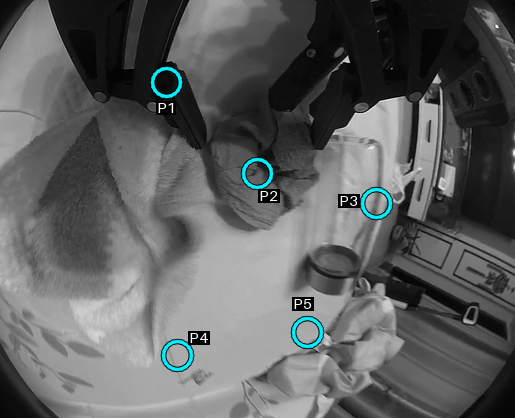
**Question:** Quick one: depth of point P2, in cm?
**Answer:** It's roughly 12.3 centimeters from the lens.

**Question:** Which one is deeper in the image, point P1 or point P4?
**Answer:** Point P4 is the more distant one.

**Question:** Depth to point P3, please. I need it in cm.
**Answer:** About 28.4 centimeters from the camera.

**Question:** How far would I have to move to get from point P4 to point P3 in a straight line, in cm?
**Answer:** ~35.2 centimeters

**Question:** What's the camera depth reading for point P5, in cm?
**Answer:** Roughly 30.2 centimeters from the viewpoint.

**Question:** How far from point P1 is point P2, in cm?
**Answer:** Somewhere around 7.6 centimeters.

